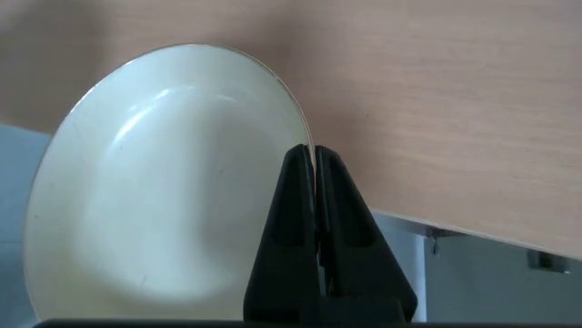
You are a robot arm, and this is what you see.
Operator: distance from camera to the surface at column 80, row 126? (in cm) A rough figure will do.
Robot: Somewhere near 15 cm.
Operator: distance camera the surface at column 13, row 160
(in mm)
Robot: The depth is 539 mm.
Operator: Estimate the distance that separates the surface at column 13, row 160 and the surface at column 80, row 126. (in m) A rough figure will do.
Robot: Approximately 0.56 m.
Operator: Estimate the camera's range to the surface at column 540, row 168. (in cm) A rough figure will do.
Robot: About 18 cm.
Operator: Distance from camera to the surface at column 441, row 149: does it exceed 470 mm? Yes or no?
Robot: No.
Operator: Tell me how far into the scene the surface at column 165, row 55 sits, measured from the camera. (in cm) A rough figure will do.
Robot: Roughly 15 cm from the viewpoint.
